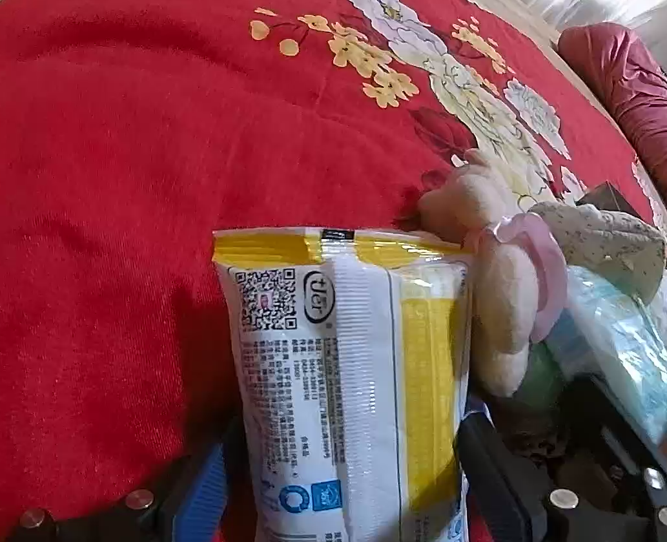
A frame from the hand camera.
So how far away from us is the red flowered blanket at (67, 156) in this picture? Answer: Somewhere near 112 millimeters.
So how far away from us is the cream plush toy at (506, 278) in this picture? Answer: Somewhere near 100 millimeters.
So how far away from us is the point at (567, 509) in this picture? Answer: Somewhere near 60 millimeters.
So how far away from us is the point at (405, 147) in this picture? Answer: Somewhere near 205 millimeters.
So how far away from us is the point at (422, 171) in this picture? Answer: Somewhere near 201 millimeters.
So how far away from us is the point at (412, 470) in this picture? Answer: Somewhere near 91 millimeters.
